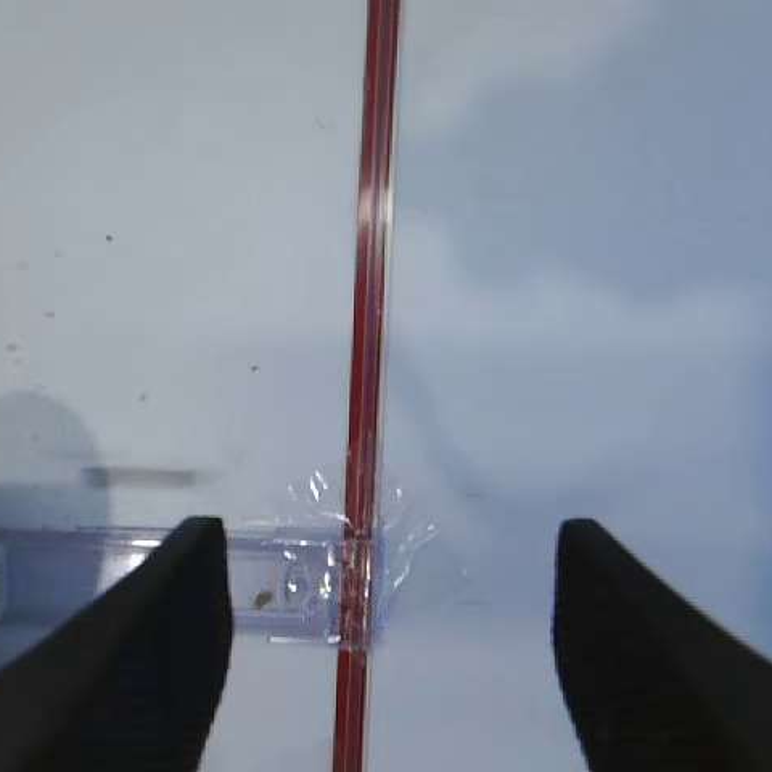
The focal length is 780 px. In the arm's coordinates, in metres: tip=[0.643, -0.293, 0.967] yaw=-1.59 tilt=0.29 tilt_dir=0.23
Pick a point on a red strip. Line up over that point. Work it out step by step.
Red strip: pixel (362, 422)
Going straight down, the gripper lands at: (422, 411)
Error right in the picture ≈ -0.020 m
Error up in the picture ≈ -0.004 m
Picture right, in the arm's axes = (cos(yaw), sin(yaw)) = (cos(-1.59), sin(-1.59)) = (-0.019, -1.000)
Picture up, in the arm's axes = (-sin(yaw), cos(yaw)) = (1.000, -0.019)
Move = error right · picture right + error up · picture up = -0.020 · (-0.019, -1.000) + (-0.004) · (1.000, -0.019) = (-0.004, 0.020) m
Target = tip + move = (0.643, -0.293) + (-0.004, 0.020) = (0.639, -0.273) m
Length of the move = √((-0.004)² + 0.020²) = 0.02040 m
Lined up before the move (within 0.02 m)? 0.02040 ≥ 0.02, so no
